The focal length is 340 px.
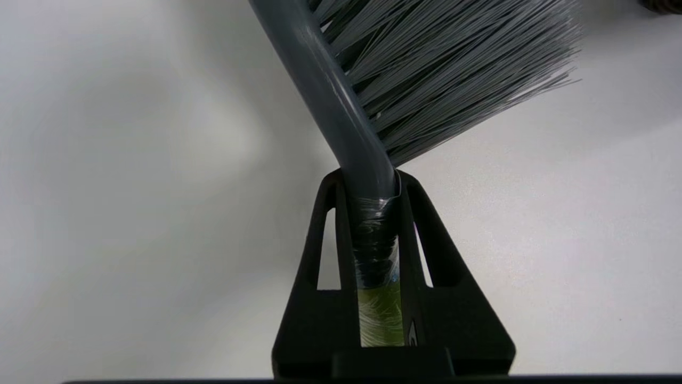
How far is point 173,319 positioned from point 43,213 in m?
0.089

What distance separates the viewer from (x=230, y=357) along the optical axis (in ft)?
0.601

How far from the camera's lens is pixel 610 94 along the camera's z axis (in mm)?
187

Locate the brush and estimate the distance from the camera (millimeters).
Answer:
(346, 106), 106 millimeters

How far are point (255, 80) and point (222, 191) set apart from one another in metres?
0.061

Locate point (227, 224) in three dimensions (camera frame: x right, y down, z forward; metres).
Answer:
(-0.063, 0.015, 0.182)

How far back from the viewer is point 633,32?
187 mm

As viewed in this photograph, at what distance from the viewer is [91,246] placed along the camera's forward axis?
181 millimetres

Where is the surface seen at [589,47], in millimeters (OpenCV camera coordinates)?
(133, -82, 186)

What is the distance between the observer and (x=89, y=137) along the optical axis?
0.592 feet

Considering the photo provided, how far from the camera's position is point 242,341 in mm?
183

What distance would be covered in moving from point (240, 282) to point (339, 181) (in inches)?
4.03

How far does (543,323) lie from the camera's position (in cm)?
18.7

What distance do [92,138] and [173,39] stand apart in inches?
2.68

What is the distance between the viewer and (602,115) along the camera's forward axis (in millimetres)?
187
